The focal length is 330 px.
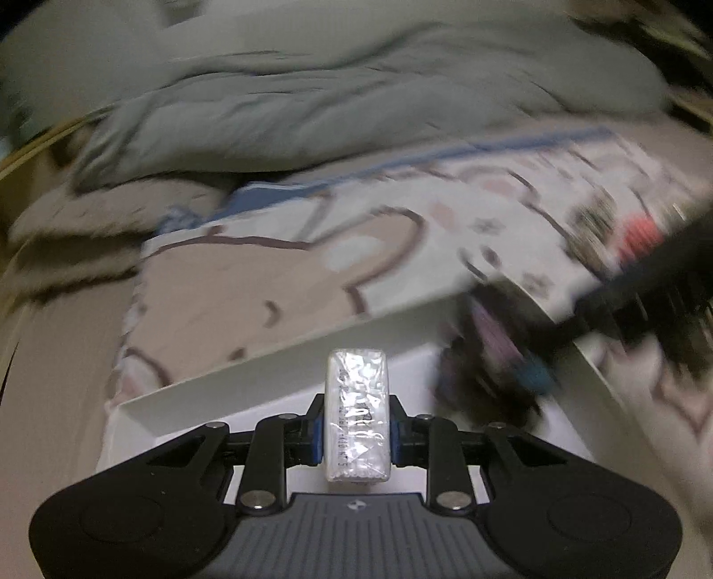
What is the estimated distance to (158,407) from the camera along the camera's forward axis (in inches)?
8.60

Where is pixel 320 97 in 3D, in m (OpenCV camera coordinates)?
(-0.069, -0.437, 0.528)

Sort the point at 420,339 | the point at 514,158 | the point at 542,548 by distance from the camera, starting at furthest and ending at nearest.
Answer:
the point at 514,158, the point at 420,339, the point at 542,548

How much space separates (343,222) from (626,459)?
1.206ft

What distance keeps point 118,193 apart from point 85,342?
0.243 metres

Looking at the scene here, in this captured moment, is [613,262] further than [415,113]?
No

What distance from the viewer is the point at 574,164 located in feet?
1.374

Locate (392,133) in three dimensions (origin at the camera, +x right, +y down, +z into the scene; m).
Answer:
(0.068, -0.366, 0.558)

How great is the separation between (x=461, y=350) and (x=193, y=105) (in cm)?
60.3

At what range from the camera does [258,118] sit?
475 millimetres

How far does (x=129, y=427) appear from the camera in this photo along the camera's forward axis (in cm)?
20.6

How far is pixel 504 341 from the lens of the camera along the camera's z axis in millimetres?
181

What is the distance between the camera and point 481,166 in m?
0.419

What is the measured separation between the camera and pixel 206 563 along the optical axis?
0.040 m

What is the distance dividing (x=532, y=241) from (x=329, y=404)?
0.991 feet

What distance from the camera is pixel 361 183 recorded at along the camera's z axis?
0.423 m

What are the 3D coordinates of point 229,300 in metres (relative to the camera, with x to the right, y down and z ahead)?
(-0.135, -0.026, 0.335)

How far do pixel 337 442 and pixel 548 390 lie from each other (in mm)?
136

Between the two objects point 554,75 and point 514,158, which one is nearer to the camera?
point 514,158

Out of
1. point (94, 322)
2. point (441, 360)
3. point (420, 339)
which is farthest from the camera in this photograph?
point (94, 322)

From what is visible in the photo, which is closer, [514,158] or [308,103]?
[514,158]

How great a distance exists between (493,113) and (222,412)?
0.749 m

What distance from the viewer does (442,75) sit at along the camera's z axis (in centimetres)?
59.8
